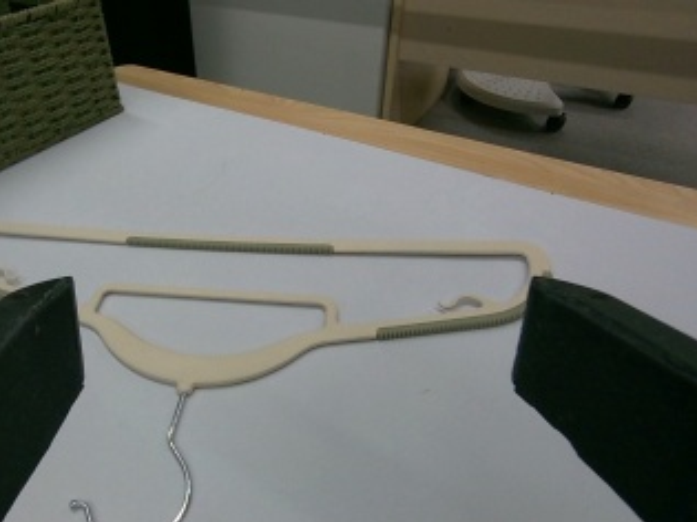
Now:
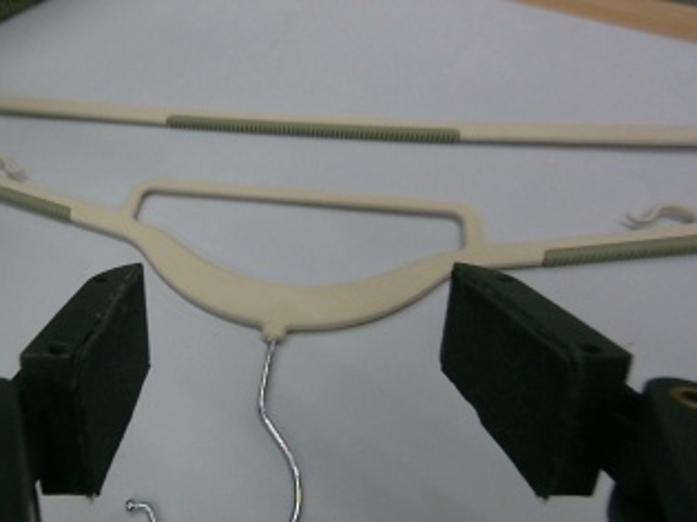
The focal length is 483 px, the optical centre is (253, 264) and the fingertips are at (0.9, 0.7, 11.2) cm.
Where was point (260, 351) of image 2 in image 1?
[174, 401]
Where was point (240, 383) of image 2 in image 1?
[158, 424]
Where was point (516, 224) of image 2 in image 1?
[364, 311]
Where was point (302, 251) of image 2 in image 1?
[212, 332]
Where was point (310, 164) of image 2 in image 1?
[226, 271]
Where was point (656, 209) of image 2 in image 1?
[456, 298]
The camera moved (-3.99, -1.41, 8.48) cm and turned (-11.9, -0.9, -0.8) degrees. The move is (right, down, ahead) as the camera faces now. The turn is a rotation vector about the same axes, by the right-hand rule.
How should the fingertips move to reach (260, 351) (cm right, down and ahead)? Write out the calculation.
Match in image 1: (174, 401)
Lens distortion: small
Without the rotation = (174, 401) rotated by (11.9, 0.9, 0.8) degrees = (183, 296)
Shift in x = 183 - 260 = -77 px
Pixels from centre = 183 - 253 = -70 px
Depth = (focal length · move right - pixels from centre · move ahead) / shift = (483 · (-3.99) - (-70) · 8.48) / (-77) = (-1927.17 - (-593.6)) / (-77) = -1333.57 / (-77) = 17.3 cm
Right of the camera = (x - centre x) · depth / focal length = (260 - 253) · 17.3 / 483 = 0.3 cm
Down from the camera = (y - centre y) · depth / focal length = (351 - 264) · 17.3 / 483 = 3.1 cm
Offset = (right, down, depth) - fingertips = (0.3, 3.1, 17.3) - (0.9, 0.7, 11.2) = (-0.6, 2.4, 6.1) cm
Between the fingers? no
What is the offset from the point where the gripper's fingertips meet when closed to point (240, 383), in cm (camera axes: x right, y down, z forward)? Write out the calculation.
Match in image 1: (158, 424)
Lens distortion: small
Without the rotation = (158, 424) rotated by (11.9, 0.9, 0.8) degrees = (168, 317)
Shift in x = 168 - 240 = -72 px
Pixels from centre = 168 - 253 = -85 px
Depth = (focal length · move right - pixels from centre · move ahead) / shift = (483 · (-3.99) - (-85) · 8.48) / (-72) = (-1927.17 - (-720.8)) / (-72) = -1206.37 / (-72) = 16.8 cm
Right of the camera = (x - centre x) · depth / focal length = (240 - 253) · 16.8 / 483 = -0.5 cm
Down from the camera = (y - centre y) · depth / focal length = (383 - 264) · 16.8 / 483 = 4.1 cm
Offset = (right, down, depth) - fingertips = (-0.5, 4.1, 16.8) - (0.9, 0.7, 11.2) = (-1.4, 3.4, 5.6) cm
Between the fingers? no
